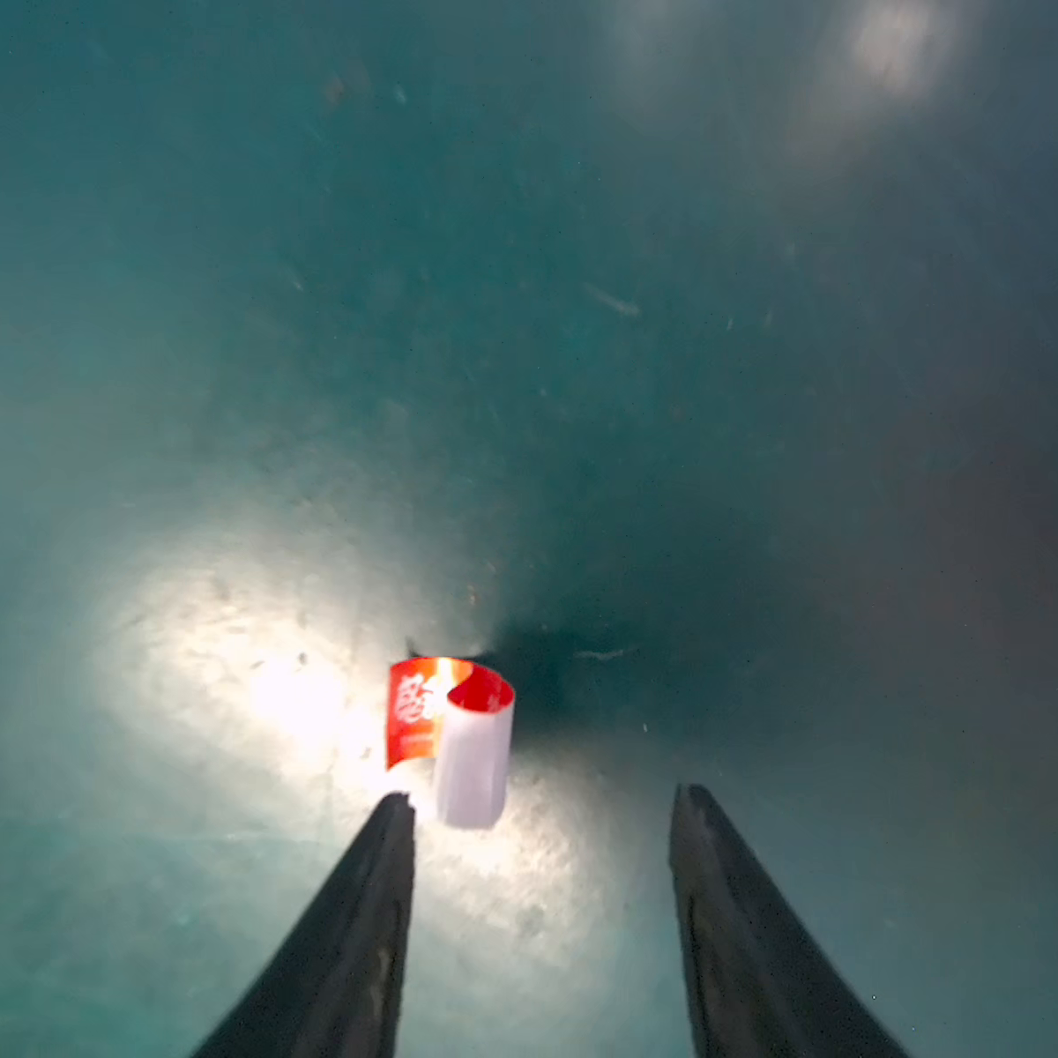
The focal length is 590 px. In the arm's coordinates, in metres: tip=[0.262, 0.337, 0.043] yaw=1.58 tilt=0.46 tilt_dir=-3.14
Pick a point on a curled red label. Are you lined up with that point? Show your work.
Curled red label: at (450, 733)
Spot straight below the gripper: (534, 747)
Error right in the image ≈ -0.016 m
Error up in the image ≈ 0.008 m
Image right, in the arm's axes = (cos(yaw), sin(yaw)) = (cos(1.58), sin(1.58)) = (-0.009, 1.000)
Image up, in the arm's axes = (-sin(yaw), cos(yaw)) = (-1.000, -0.009)
Move = error right × image right + error up × image up = -0.016 × (-0.009, 1.000) + 0.008 × (-1.000, -0.009) = (-0.008, -0.016) m
New position = tip + move = (0.262, 0.337) + (-0.008, -0.016) = (0.254, 0.321) m
Distance to move = √((-0.008)² + (-0.016)²) = 0.018 m
Lined up (within 0.02 m)? 0.018 < 0.02, so yes
